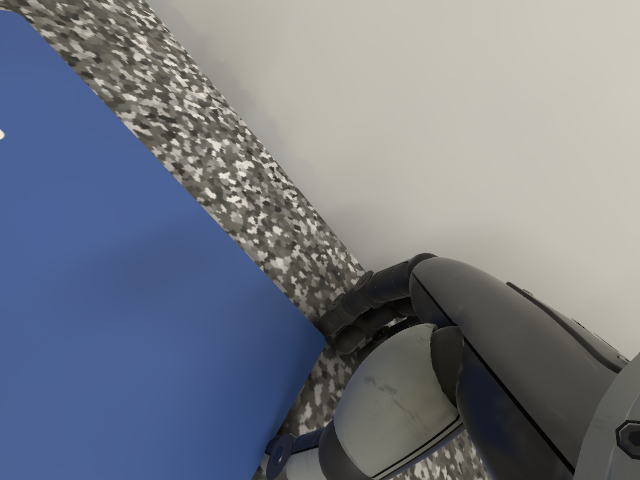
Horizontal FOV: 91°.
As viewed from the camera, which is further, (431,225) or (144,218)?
(431,225)

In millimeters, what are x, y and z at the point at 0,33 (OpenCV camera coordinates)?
(-134, -87, 132)

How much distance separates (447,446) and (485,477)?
0.037 meters

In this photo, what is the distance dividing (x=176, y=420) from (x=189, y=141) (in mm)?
147

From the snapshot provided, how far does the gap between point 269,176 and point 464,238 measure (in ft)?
0.515

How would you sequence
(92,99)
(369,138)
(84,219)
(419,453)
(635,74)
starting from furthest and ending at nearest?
1. (369,138)
2. (635,74)
3. (92,99)
4. (84,219)
5. (419,453)

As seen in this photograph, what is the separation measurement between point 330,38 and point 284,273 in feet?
0.579

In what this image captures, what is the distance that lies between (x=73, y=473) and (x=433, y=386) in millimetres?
94

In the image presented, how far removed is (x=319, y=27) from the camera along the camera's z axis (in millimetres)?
230

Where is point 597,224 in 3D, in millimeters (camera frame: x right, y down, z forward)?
(180, -10, 203)

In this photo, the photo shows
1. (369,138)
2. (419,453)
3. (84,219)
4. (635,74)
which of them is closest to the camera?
(419,453)

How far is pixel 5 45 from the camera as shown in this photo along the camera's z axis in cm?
13.0

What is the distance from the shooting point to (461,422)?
67 millimetres

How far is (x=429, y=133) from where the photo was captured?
226 mm

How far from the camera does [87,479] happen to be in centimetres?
8.2

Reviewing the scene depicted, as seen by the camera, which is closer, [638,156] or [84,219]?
[84,219]

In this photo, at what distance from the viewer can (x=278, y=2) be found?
0.773 ft

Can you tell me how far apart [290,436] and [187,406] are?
36 mm

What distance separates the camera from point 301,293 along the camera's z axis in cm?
17.9

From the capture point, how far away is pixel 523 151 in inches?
8.07

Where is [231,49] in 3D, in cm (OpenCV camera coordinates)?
(-7.6, -16.3, 26.9)

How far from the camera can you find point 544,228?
218 mm

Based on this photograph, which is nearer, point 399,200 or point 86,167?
point 86,167
